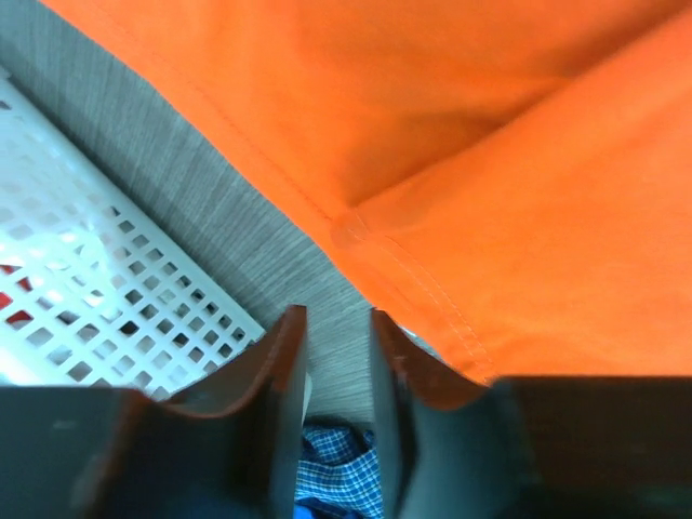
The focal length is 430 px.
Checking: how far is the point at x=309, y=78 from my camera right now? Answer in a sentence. Relative to the camera, the point at x=309, y=78 sits at a depth of 14 cm.
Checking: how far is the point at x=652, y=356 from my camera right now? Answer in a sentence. Relative to the camera, the point at x=652, y=356 sits at a depth of 14 cm.
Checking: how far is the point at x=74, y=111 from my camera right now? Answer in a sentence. Relative to the camera, the point at x=74, y=111 sits at a depth of 22 cm.
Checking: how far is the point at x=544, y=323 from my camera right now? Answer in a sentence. Relative to the camera, the point at x=544, y=323 sits at a depth of 16 cm.
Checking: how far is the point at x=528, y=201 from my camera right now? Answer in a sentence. Relative to the camera, the point at x=528, y=201 sits at a depth of 13 cm.
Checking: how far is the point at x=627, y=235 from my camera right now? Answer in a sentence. Relative to the camera, the point at x=627, y=235 sits at a depth of 12 cm.
